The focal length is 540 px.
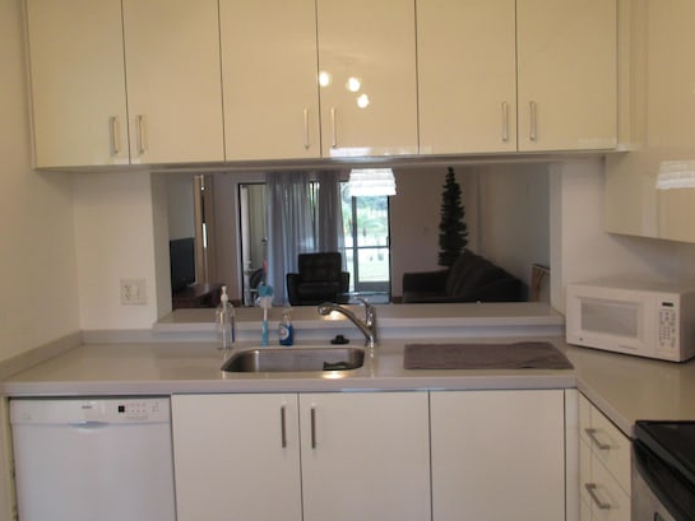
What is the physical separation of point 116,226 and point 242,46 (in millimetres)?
945

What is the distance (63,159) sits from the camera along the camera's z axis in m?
2.03

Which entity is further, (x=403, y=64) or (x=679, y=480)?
(x=403, y=64)

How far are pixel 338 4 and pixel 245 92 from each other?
17.9 inches

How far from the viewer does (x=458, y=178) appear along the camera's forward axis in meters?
7.09

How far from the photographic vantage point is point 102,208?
2316 mm

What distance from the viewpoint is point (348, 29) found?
1.91 meters

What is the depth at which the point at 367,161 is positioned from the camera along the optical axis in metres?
2.07

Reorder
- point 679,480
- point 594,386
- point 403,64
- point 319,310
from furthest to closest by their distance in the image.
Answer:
point 319,310 → point 403,64 → point 594,386 → point 679,480

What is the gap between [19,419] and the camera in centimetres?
186

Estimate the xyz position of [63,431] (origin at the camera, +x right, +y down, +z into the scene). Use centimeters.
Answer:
(-94, 57, 185)

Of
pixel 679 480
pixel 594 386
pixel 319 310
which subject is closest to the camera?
pixel 679 480

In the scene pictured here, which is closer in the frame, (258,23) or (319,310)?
(258,23)

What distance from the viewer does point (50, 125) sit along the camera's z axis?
2.02 meters

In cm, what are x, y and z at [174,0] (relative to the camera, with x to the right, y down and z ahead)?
(-63, -94, 195)

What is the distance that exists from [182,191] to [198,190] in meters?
0.85

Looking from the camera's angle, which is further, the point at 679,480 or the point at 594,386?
the point at 594,386

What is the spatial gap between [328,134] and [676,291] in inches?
50.6

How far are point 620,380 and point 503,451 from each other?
1.39 ft

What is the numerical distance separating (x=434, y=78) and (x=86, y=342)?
1.79 metres

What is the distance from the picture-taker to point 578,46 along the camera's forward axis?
185 cm

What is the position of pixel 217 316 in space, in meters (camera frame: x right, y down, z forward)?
(-0.53, 0.23, 2.23)

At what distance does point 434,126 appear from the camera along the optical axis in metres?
1.91
